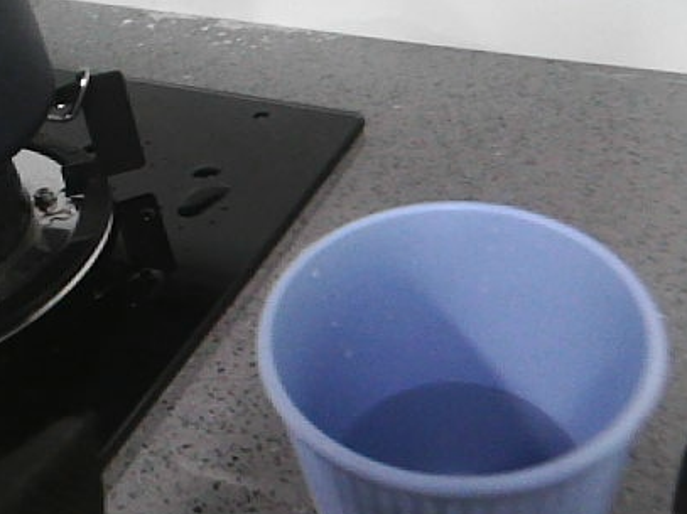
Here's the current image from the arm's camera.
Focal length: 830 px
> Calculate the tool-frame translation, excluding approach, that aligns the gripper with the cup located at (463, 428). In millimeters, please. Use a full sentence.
The sideways and vertical offset from the gripper's axis to the cup located at (463, 428) is 16 millimeters to the right and 54 millimeters down.
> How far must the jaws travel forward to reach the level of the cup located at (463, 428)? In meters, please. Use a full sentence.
The along-axis distance from the fingertips to the cup located at (463, 428) works out to 0.095 meters.
